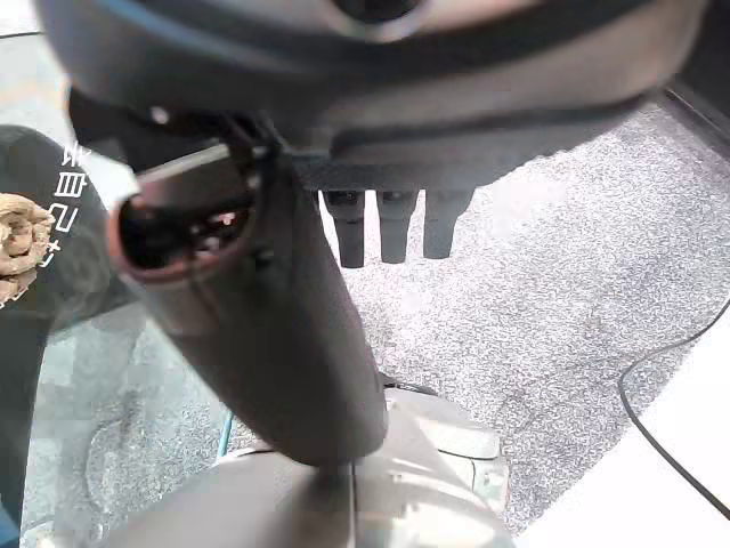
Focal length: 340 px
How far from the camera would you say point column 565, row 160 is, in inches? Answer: ~23.8 inches.
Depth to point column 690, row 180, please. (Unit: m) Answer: ~0.570 meters.
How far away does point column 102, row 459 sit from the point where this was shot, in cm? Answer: ~55.2 centimeters.
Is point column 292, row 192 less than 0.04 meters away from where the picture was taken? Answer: No.
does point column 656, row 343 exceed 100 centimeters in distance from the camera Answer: No.
